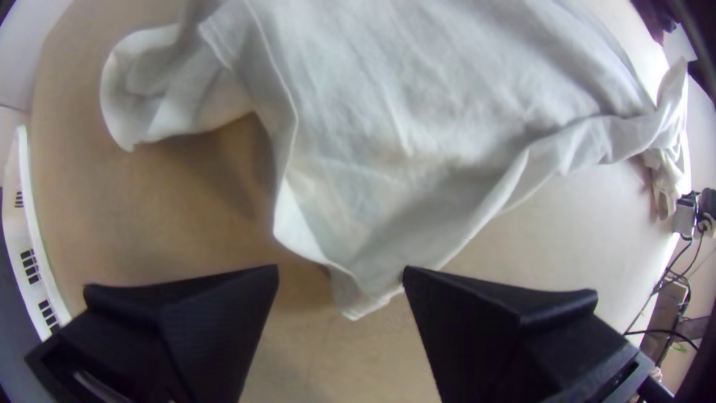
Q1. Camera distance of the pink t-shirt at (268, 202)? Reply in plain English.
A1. I don't see a pink t-shirt.

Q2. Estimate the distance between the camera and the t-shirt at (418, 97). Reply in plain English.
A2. 0.10 meters, roughly.

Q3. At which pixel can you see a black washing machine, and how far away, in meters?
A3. This photo doesn't show any black washing machine.

